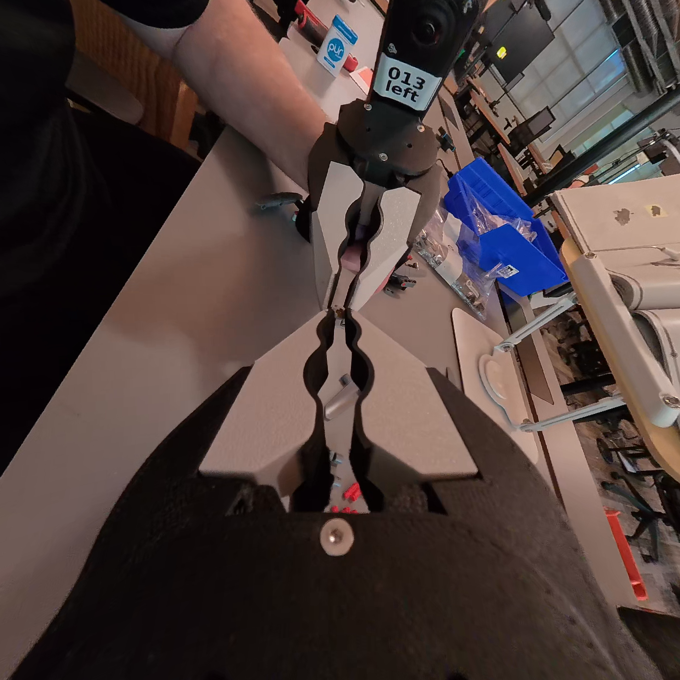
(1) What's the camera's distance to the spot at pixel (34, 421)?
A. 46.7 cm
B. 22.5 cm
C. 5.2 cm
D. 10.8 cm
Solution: B.
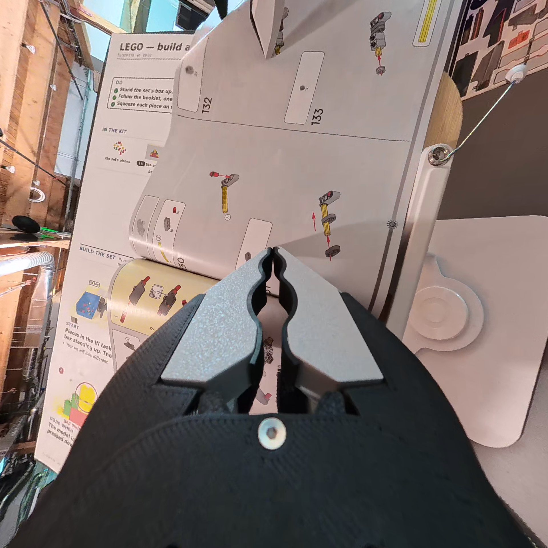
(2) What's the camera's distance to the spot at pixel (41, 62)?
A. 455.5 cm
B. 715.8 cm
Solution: A.
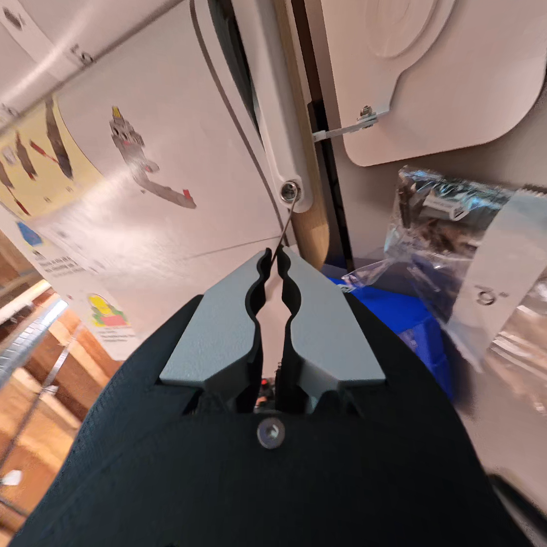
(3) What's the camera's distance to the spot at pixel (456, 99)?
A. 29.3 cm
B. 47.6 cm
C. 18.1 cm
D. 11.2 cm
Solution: C.
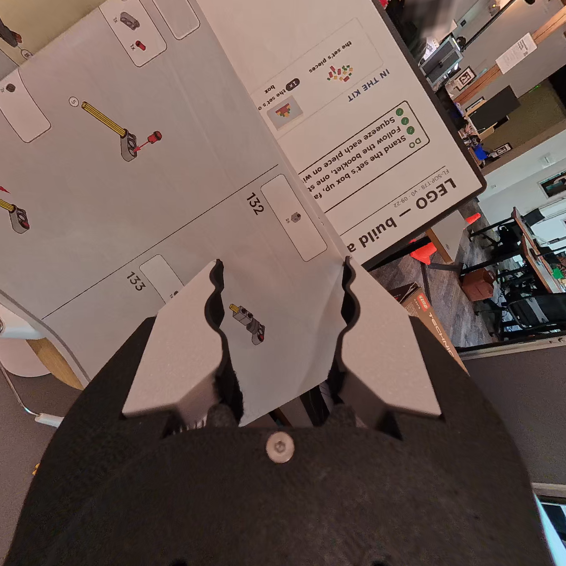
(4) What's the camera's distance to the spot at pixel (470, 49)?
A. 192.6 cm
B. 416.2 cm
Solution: B.
